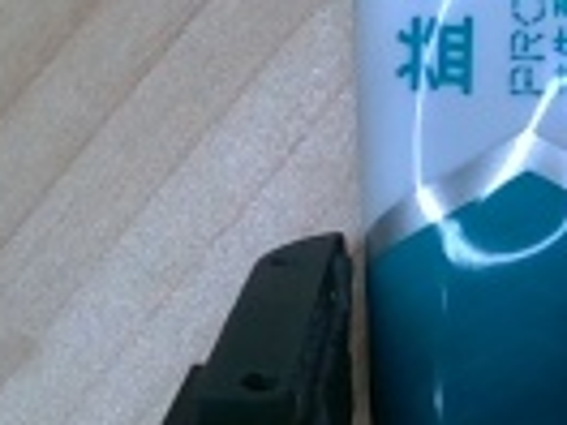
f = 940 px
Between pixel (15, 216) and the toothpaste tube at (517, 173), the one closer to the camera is the toothpaste tube at (517, 173).
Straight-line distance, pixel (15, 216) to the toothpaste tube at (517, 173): 2.8 inches.
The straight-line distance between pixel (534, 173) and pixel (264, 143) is 1.8 inches.
